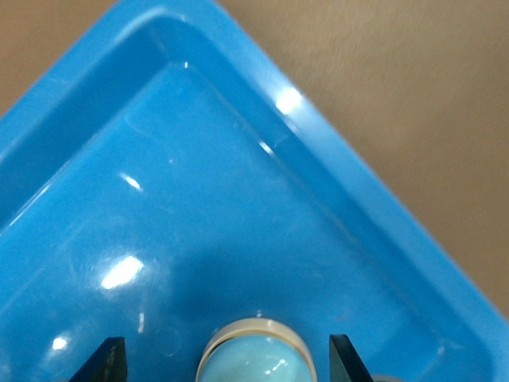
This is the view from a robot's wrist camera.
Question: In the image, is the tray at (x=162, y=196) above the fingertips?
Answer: Yes.

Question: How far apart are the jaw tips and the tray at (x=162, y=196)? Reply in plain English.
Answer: The fingertips are 8.3 cm from the tray.

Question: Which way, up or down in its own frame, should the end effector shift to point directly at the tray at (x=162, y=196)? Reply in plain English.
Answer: It's up.

